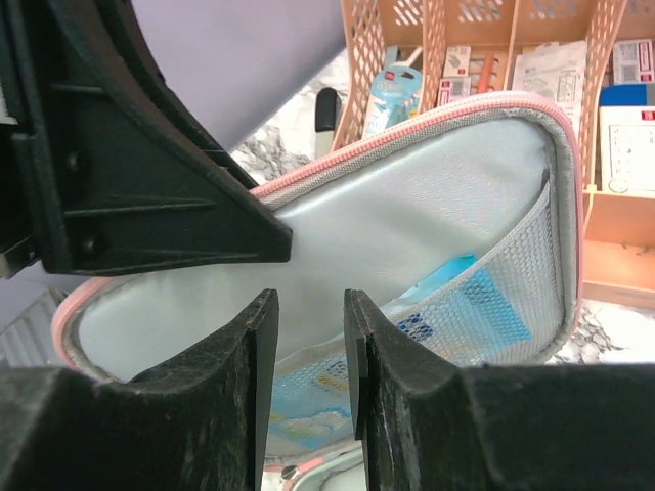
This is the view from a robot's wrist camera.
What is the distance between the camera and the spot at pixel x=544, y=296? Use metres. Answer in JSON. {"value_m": 0.227}
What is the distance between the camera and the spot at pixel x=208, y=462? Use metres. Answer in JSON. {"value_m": 0.064}
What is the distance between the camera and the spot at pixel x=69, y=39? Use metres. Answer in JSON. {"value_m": 0.109}
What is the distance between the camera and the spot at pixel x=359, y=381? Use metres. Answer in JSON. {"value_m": 0.093}
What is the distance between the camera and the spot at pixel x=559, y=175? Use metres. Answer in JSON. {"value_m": 0.171}
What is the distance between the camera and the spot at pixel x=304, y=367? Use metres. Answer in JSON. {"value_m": 0.211}
